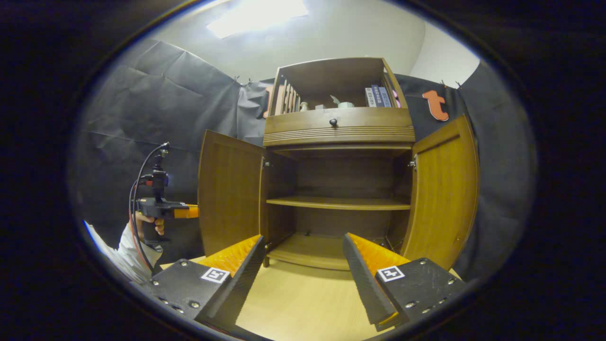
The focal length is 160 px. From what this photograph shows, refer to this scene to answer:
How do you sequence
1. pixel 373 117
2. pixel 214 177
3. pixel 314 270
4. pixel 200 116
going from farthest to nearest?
pixel 200 116 > pixel 314 270 > pixel 373 117 > pixel 214 177

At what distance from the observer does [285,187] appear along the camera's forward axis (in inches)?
28.87

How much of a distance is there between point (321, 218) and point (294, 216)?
158 millimetres

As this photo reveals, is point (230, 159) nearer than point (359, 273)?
No

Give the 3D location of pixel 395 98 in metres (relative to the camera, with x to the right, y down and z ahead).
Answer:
(0.420, -0.395, 0.518)

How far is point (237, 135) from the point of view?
889mm

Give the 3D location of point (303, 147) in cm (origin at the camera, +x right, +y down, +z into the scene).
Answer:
(-0.1, -10.3, 50.7)

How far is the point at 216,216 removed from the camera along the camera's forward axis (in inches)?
13.73

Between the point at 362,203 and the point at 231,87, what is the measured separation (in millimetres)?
1146

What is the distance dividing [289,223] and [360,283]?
745 millimetres

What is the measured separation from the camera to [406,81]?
0.699 m

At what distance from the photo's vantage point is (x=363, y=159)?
2.548 ft

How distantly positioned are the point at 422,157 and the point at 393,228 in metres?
0.439

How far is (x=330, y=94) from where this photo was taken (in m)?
0.865

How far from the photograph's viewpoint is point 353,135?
0.438 m

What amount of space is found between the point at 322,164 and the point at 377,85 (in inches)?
23.72

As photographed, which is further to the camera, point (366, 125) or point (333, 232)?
point (333, 232)

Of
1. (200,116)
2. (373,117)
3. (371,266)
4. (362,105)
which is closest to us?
(371,266)

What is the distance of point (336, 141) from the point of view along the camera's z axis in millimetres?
453

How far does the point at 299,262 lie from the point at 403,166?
2.022 feet

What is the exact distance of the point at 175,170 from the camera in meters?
0.541

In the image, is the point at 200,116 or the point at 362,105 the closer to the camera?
the point at 200,116

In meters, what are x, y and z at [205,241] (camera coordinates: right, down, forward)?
(-0.257, 0.198, 0.297)
